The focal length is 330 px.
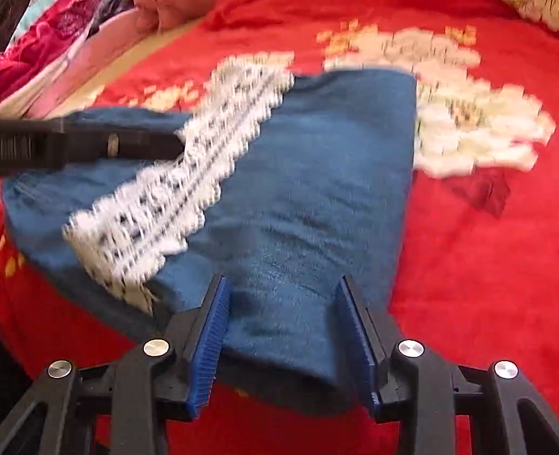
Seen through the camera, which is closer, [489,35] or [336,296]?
[336,296]

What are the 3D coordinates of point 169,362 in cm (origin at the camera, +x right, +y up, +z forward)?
(-2.8, -3.5, 7.7)

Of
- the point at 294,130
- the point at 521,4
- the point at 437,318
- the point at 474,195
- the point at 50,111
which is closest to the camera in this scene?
the point at 437,318

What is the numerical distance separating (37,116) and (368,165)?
76.5 centimetres

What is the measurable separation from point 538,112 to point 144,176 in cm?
30.3

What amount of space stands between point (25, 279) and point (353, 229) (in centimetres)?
24.7

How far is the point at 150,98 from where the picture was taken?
39.1 cm

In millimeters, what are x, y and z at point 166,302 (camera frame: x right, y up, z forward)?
(-48, -32, 133)

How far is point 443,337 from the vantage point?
0.364 feet

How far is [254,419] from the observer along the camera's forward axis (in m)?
0.117

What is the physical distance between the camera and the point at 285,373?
10.8 cm

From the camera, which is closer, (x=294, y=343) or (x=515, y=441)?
(x=515, y=441)

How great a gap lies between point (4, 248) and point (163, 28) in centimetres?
80.6

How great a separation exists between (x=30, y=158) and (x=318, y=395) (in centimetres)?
13.2

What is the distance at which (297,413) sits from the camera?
113 mm

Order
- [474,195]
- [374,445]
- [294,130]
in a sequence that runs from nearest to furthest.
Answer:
[374,445]
[474,195]
[294,130]

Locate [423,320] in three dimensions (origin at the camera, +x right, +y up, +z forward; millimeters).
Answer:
(56, -37, 119)

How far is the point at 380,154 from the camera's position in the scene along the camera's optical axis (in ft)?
0.559

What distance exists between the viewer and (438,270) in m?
0.133

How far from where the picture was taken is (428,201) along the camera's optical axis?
0.161 meters

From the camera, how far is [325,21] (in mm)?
450

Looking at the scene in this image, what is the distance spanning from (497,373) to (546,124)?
0.728 feet

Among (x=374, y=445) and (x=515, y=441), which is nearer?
(x=515, y=441)
